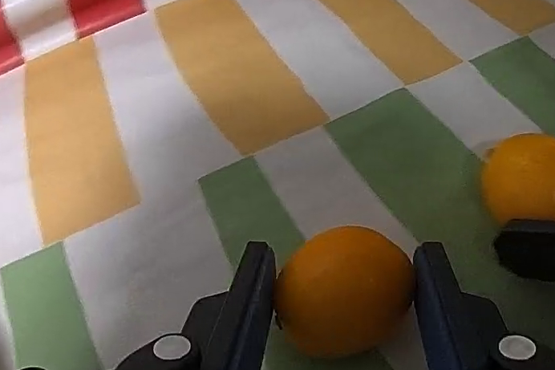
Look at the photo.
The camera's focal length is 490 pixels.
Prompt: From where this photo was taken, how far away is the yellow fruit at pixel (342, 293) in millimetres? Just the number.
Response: 105

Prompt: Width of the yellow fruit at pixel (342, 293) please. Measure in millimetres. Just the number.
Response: 30

